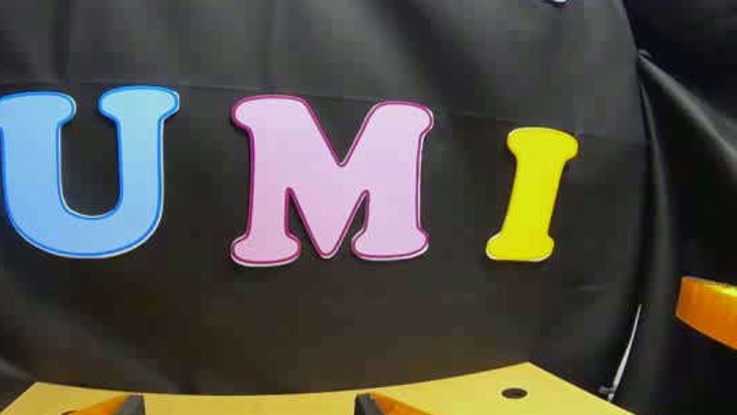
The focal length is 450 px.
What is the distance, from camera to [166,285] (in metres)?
0.660

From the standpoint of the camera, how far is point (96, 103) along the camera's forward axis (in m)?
0.579

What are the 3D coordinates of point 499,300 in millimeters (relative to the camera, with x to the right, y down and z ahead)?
(286, 218, 888)

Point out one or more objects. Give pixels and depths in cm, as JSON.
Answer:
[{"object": "black cloth wall", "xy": [256, 44], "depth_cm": 67.9}]

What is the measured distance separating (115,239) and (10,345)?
0.332 m

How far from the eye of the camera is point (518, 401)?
760mm

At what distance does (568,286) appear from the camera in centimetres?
94.9

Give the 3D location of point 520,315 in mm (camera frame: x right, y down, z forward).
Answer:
(348, 264, 912)

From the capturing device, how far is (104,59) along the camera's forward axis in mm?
583

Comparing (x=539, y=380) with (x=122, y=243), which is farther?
(x=539, y=380)

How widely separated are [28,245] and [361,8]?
76.3cm

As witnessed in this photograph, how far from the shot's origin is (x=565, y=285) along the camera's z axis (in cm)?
94.6

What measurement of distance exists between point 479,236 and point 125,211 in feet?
2.134

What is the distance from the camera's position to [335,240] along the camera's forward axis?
75.0cm

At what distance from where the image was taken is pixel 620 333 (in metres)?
1.028

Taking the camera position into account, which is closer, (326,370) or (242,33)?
(242,33)

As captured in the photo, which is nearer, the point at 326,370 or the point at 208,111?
the point at 208,111

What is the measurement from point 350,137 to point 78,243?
499 millimetres
